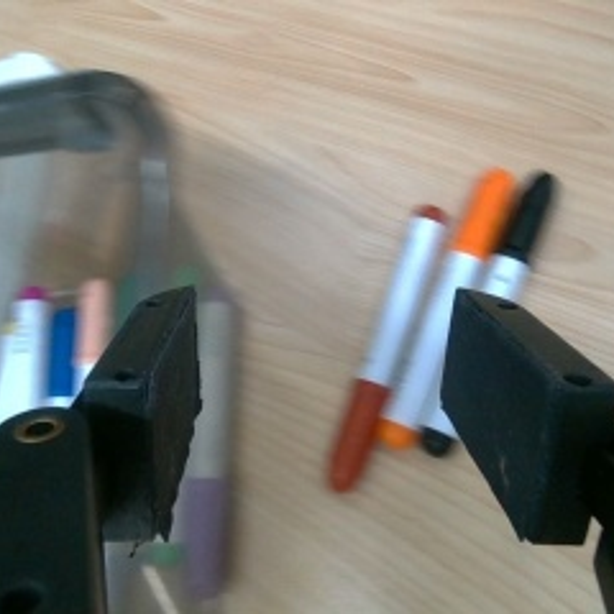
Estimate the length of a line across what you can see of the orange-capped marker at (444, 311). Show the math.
Real span ≈ 13.5 cm
Edge pixels: (391, 446), (502, 169)
Apparent span = √((502 - 391)² + (446 - 169)²) = 298 px
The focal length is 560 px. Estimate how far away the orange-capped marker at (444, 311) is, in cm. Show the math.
Distance from the camera = focal length · real span / apparent span = 560 · 13.5 / 298 = 25.4 cm
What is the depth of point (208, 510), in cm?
23.5
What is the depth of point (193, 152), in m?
0.324
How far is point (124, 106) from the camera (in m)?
0.174
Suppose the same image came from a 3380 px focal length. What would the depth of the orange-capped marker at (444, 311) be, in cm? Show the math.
Distance from the camera = focal length · real span / apparent span = 3380 · 13.5 / 298 = 153.1 cm
